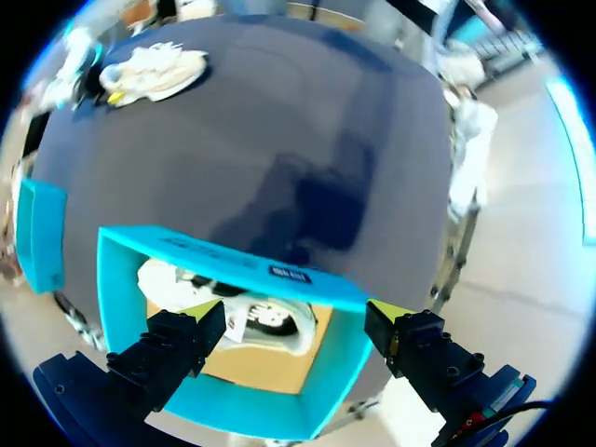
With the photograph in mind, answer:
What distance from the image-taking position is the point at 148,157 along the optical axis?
29.1 cm

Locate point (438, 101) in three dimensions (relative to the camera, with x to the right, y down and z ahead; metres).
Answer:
(0.407, -0.365, 0.366)

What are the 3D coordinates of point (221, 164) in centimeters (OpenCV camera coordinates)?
(-13.0, -10.9, 30.9)

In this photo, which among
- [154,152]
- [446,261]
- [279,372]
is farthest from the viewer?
[446,261]

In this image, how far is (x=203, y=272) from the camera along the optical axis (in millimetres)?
175

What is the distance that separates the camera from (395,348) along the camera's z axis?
0.217 feet

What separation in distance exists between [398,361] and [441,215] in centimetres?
42.8

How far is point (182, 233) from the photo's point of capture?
0.996 ft

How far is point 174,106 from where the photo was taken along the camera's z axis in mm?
293

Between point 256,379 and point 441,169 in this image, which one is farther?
point 441,169

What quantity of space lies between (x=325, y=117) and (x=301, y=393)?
1.869 ft

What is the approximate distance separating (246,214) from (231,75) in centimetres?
30.2

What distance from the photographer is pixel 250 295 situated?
0.232 meters

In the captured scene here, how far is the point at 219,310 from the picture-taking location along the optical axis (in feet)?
0.309

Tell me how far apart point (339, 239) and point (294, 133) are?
0.668ft

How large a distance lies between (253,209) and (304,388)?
38.1 centimetres

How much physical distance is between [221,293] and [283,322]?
104 mm

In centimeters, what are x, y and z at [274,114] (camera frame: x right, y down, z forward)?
(-4.1, -20.9, 31.8)

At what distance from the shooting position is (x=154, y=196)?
29.5 cm

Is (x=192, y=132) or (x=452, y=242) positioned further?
(x=452, y=242)

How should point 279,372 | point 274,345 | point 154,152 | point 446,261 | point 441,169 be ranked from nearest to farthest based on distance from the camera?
1. point 274,345
2. point 154,152
3. point 279,372
4. point 441,169
5. point 446,261

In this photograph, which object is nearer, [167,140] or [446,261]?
[167,140]

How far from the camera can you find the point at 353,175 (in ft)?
1.101
